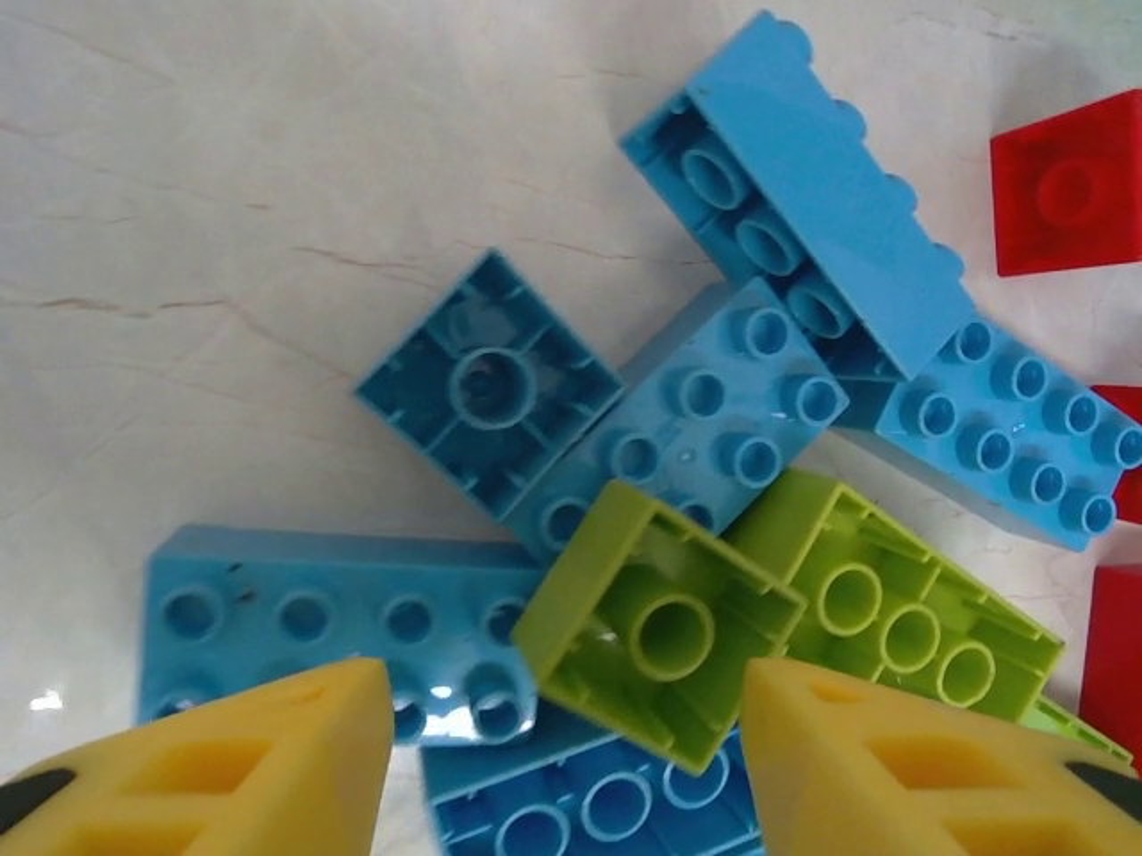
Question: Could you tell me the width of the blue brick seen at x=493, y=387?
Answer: ~3.1 centimeters

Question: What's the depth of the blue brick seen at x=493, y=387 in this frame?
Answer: ~11.5 centimeters

